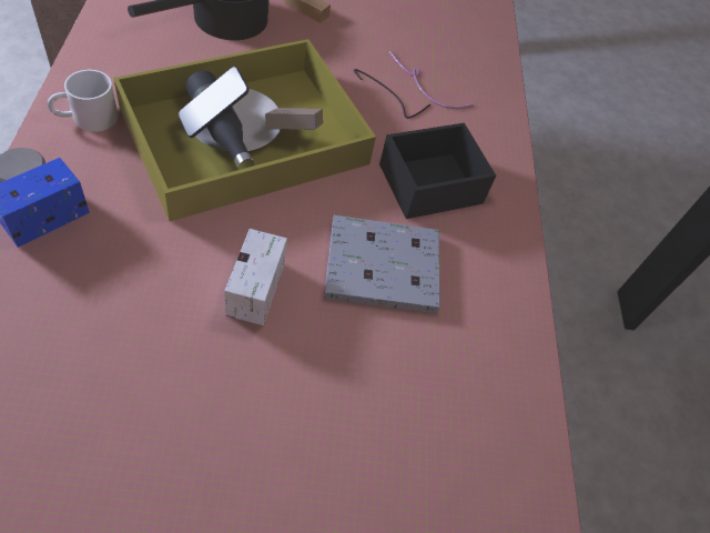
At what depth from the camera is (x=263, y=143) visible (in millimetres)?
1230

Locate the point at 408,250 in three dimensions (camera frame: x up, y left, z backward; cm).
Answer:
(2.8, -9.4, -113.7)

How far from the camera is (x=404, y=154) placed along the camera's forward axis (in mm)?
1264

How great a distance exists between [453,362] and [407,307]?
11.8 centimetres

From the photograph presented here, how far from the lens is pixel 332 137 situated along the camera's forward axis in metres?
1.295

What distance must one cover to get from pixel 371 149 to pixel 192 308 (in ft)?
1.494

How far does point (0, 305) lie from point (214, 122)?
18.32 inches

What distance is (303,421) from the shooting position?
956mm

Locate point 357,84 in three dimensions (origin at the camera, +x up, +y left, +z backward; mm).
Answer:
(392, -6, -1400)

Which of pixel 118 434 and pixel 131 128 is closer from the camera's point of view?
pixel 118 434

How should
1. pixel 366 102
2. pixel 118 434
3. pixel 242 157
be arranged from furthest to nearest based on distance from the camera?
pixel 366 102 > pixel 242 157 > pixel 118 434

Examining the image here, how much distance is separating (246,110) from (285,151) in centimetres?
13.0

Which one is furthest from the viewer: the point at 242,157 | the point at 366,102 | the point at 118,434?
the point at 366,102

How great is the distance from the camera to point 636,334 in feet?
7.389

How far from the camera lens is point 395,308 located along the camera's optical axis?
1.089m

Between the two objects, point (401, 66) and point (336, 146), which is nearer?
point (336, 146)

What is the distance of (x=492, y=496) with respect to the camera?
3.056 ft

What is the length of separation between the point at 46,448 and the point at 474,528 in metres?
0.600

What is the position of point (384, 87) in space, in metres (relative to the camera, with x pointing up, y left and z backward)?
(0.389, -0.064, -1.405)

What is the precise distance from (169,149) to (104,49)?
1.052 ft

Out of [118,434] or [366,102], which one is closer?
[118,434]

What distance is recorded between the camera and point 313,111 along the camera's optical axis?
120.9 cm

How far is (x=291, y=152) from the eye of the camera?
125.5 cm
